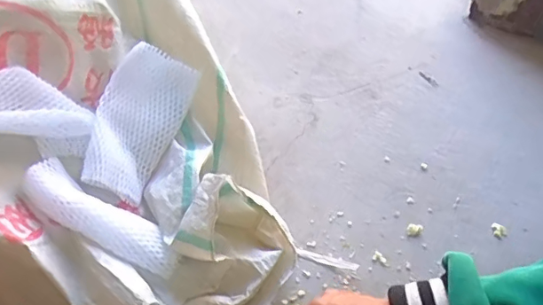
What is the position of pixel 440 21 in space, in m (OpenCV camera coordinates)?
(0.483, -0.374, 1.417)

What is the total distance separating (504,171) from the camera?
1.104 metres

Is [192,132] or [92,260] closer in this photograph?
[92,260]

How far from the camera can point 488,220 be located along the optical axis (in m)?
1.016

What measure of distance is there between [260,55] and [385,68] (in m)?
0.329

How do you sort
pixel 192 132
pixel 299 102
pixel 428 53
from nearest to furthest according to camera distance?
pixel 192 132
pixel 299 102
pixel 428 53

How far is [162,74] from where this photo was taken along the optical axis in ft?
3.229

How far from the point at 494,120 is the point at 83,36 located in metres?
0.943

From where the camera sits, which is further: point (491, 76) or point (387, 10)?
point (387, 10)

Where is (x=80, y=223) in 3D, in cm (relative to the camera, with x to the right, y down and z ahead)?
(-31.7, 11.8, 82.3)

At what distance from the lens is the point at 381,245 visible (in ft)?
3.186

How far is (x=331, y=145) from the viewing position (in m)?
1.107

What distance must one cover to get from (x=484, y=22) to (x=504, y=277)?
1.222 m

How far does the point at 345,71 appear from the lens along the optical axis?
130.7 centimetres

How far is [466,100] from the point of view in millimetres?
1250

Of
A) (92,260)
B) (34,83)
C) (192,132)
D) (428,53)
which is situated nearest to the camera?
(92,260)

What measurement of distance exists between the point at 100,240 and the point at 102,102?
266 mm

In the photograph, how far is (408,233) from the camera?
3.244ft

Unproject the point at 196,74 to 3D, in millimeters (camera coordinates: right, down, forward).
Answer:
(-151, -156, 999)

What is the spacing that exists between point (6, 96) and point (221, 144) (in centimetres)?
39.2

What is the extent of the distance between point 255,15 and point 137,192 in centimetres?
67.7

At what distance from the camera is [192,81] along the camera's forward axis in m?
1.000

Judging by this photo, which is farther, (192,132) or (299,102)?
(299,102)
